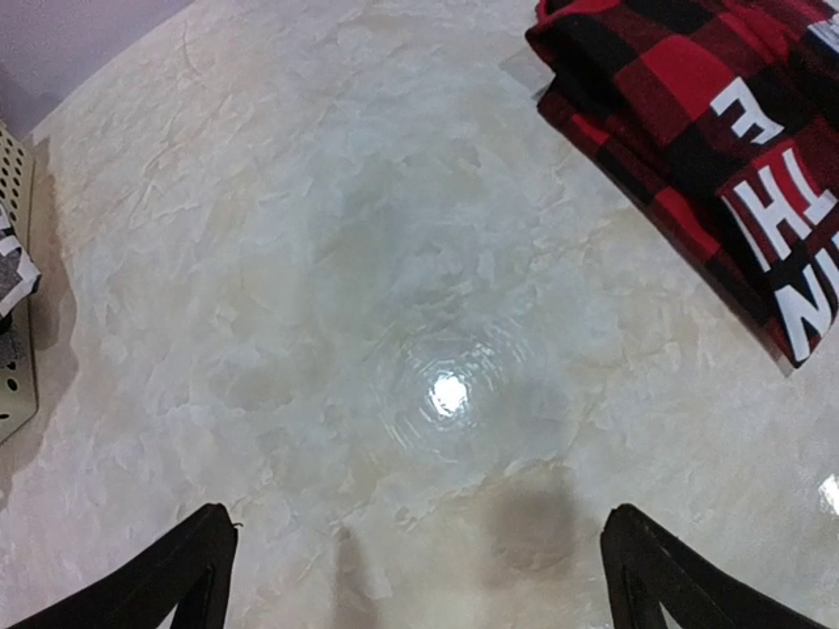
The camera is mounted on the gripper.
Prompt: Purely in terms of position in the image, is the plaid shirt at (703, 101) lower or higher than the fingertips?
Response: Higher

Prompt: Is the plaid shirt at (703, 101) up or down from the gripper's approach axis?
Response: Up

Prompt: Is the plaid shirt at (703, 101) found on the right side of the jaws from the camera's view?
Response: Yes

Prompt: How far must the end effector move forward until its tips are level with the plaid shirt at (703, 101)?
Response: Roughly 12.7 cm

